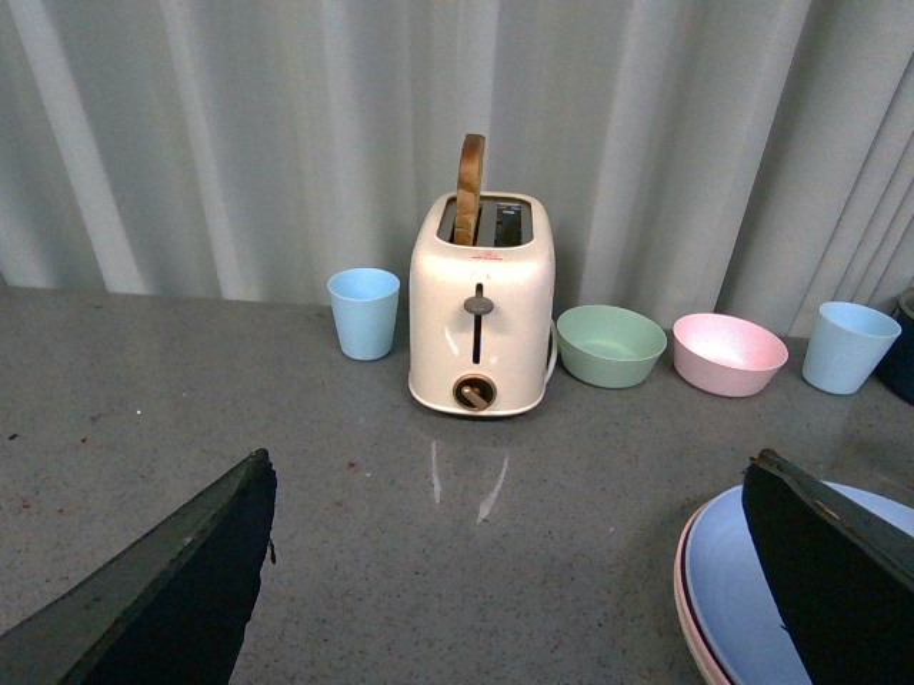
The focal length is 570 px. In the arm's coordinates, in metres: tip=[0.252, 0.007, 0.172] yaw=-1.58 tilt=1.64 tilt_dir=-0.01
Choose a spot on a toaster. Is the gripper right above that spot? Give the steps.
Toaster: pixel (483, 348)
Where the gripper would land: below the picture
Error right in the picture ≈ 0.020 m
Error up in the picture ≈ 0.371 m
Picture right, in the arm's axes = (cos(yaw), sin(yaw)) = (cos(-1.58), sin(-1.58)) = (-0.009, -1.000)
Picture up, in the arm's axes = (-sin(yaw), cos(yaw)) = (1.000, -0.009)
Move = error right × picture right + error up × picture up = 0.020 × (-0.009, -1.000) + 0.371 × (1.000, -0.009) = (0.371, -0.023) m
Target = tip + move = (0.252, 0.007) + (0.371, -0.023) = (0.623, -0.016) m
Length of the move = √(0.371² + (-0.023)²) = 0.372 m
Lined up (within 0.02 m)? 0.372 ≥ 0.02, so no
